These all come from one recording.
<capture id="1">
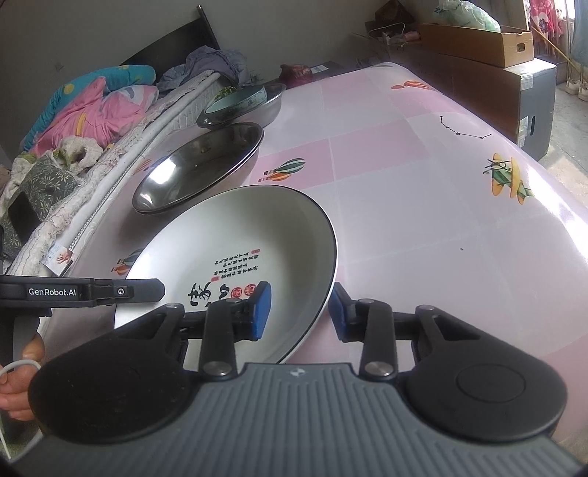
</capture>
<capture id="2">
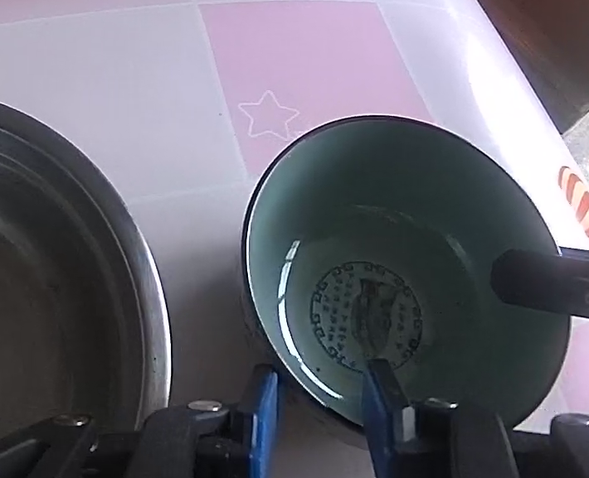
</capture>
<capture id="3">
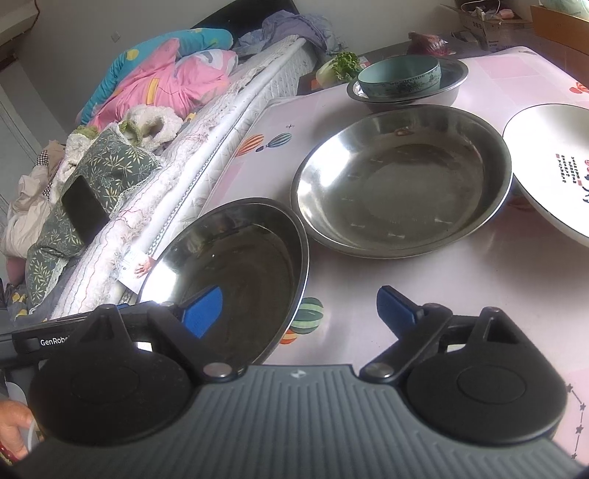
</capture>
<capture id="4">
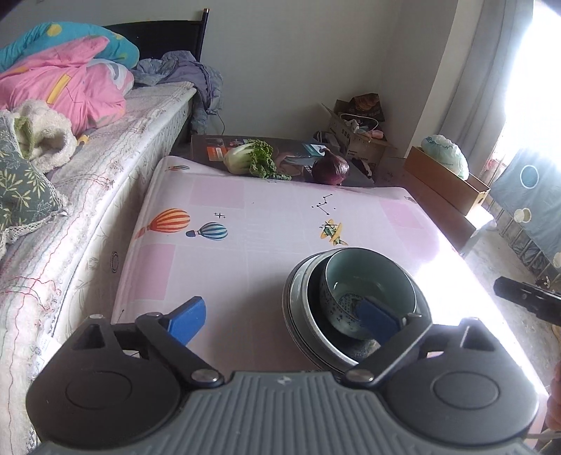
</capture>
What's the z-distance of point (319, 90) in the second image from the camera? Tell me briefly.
Looks like 283mm.
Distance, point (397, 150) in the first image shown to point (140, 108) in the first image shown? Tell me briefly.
Close to 1081mm.
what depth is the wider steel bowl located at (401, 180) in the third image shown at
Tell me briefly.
Estimated at 245mm.
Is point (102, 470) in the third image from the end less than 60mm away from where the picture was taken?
no
